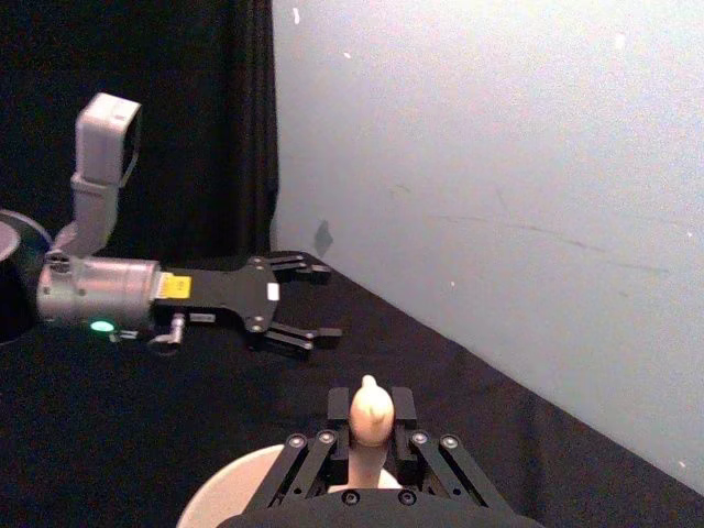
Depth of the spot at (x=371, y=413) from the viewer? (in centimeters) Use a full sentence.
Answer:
The z-distance from the camera to the spot at (x=371, y=413) is 14.4 cm.
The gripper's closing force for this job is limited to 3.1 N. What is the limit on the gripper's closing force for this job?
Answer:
3.1 N
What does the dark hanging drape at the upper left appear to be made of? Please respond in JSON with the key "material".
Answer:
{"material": "fabric"}
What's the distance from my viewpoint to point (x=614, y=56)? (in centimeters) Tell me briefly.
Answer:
The photo places point (x=614, y=56) at a depth of 37.9 cm.
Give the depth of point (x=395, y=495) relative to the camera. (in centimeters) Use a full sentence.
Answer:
The estimated depth of point (x=395, y=495) from the camera is 9.8 cm.
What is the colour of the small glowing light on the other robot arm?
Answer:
Green
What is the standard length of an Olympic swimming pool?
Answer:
An Olympic swimming pool is 50 metres long.
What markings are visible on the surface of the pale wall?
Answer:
The wall bears faint scratches and scuffs, along with a few small light specks.
